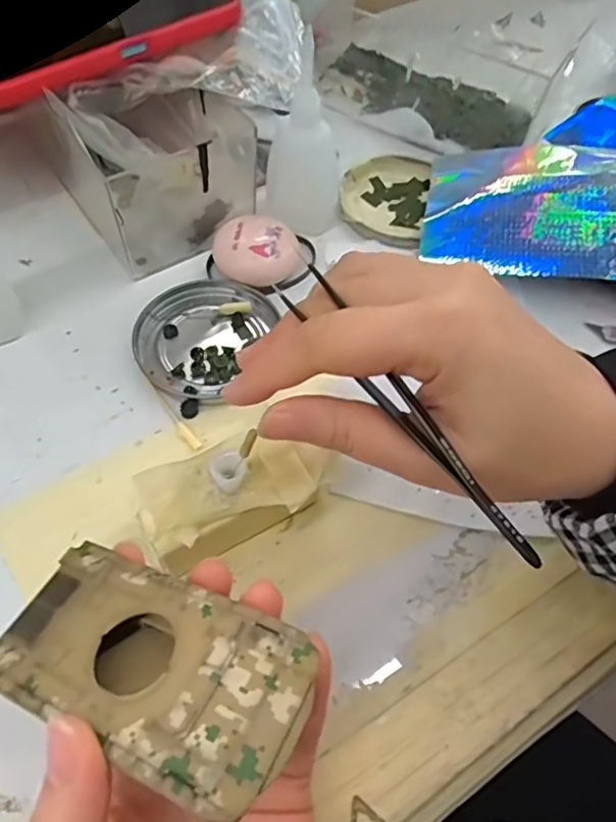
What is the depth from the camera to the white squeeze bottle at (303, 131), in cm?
34.6
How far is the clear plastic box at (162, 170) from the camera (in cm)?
36.1
